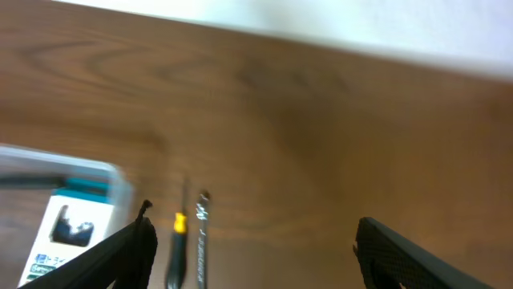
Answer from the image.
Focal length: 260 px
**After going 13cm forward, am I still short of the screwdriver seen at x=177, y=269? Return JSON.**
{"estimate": true}

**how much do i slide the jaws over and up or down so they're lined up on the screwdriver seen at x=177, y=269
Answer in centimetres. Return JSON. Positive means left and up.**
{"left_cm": 10.2, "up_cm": -22.0}

